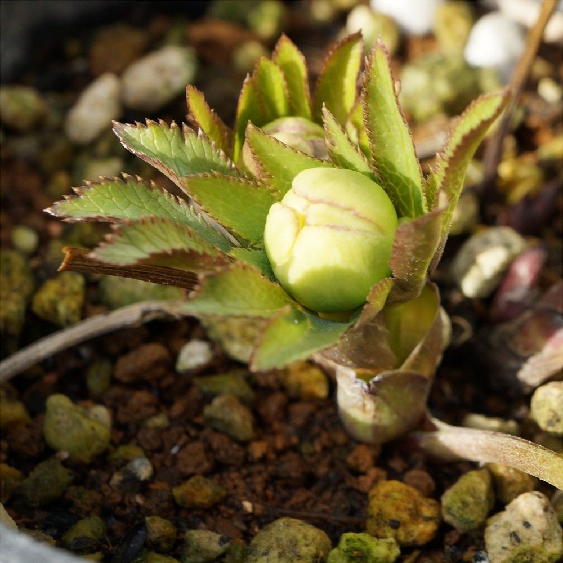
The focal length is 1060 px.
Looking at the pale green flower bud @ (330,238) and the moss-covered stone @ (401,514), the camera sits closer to the pale green flower bud.
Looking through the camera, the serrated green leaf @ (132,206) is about 12 cm away.
